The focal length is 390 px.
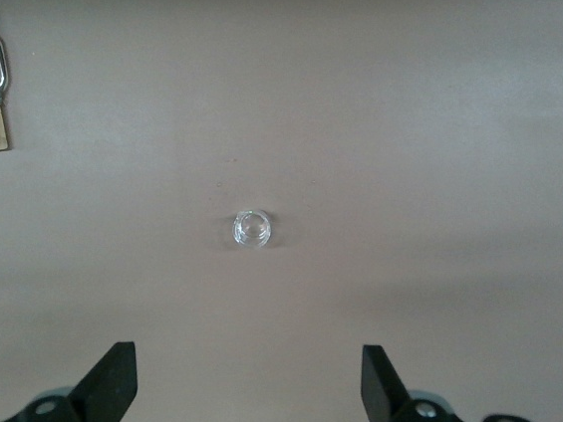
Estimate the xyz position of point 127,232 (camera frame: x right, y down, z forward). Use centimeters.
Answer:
(-22.2, 3.1, 55.1)

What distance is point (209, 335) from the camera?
22.35 inches

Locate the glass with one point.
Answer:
[252, 229]

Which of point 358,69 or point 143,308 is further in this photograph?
point 143,308

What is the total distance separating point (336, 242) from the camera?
21.71 inches

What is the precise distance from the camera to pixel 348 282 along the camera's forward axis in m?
0.558

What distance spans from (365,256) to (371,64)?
0.266m

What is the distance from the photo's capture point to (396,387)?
0.117 meters

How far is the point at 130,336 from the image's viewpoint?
1.867ft

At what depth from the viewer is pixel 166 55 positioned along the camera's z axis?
52.4 centimetres

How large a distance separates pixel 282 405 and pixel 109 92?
52.1 cm

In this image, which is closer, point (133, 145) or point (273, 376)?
point (133, 145)

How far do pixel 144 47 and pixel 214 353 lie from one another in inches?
17.65

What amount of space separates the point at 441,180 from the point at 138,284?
46.0 cm

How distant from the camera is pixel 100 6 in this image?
517 mm

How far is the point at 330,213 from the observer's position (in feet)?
1.794

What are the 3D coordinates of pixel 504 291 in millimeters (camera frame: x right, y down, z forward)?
(324, 117, 558)

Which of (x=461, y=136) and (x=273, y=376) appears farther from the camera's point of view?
(x=273, y=376)
